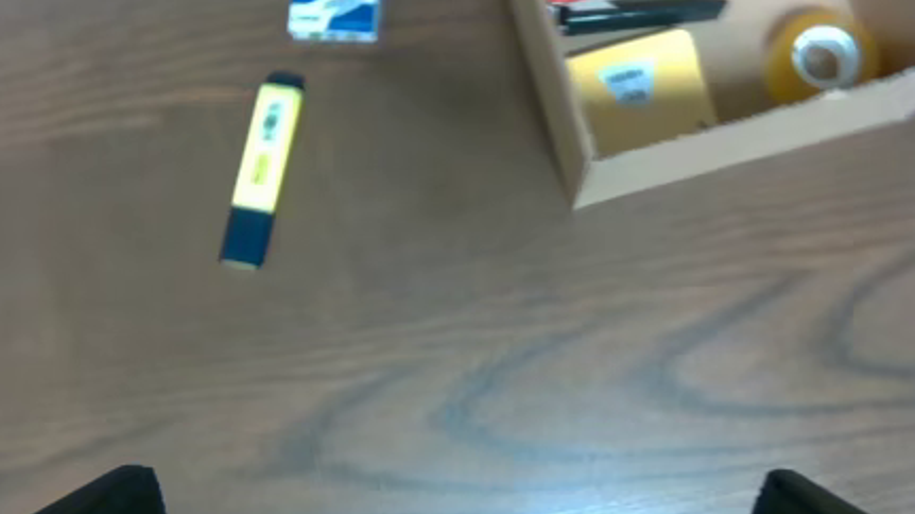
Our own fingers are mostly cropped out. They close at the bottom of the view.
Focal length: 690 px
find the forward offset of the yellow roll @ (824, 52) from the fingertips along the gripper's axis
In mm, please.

Approx. 317 mm.

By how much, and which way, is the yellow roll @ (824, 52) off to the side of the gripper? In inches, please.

Should be 8.0 in to the right.

